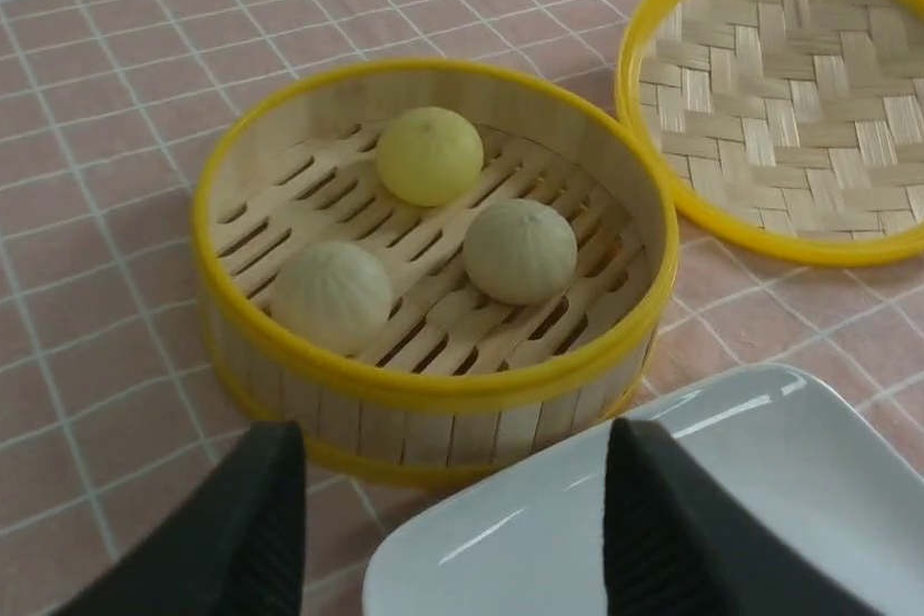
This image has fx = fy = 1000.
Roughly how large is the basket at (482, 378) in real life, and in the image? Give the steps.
Real size ≈ 20.4 cm
Opposite edges: (198, 272), (674, 272)
Size in pixels = 674 - 198 = 476 px
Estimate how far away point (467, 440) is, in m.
0.392
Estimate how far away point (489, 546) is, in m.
0.386
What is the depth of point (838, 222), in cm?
55.9
